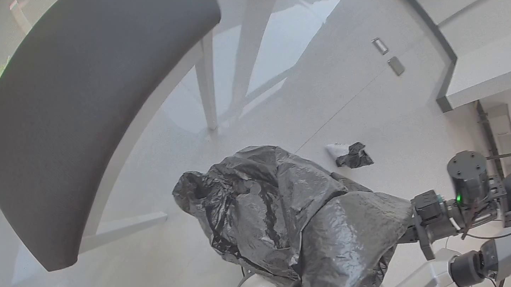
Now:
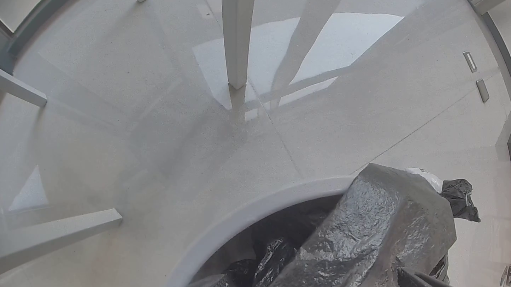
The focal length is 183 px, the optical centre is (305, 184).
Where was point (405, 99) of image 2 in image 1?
[318, 101]
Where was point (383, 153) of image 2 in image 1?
[308, 140]
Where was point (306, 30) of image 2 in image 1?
[243, 79]
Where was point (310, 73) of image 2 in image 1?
[252, 107]
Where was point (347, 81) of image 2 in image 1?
[275, 104]
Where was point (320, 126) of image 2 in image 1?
[265, 136]
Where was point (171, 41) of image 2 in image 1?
[166, 108]
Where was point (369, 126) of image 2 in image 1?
[295, 127]
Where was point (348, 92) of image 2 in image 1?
[277, 111]
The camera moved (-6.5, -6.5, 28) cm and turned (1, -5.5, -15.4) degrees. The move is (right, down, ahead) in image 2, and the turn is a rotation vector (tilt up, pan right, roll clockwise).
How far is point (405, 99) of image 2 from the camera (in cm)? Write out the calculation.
In image 1: (318, 101)
Lens distortion: too large to triangulate
Estimated depth ~ 44.0 cm
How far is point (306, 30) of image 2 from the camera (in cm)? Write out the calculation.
In image 1: (243, 79)
Lens distortion: too large to triangulate
Estimated depth ~ 34.5 cm
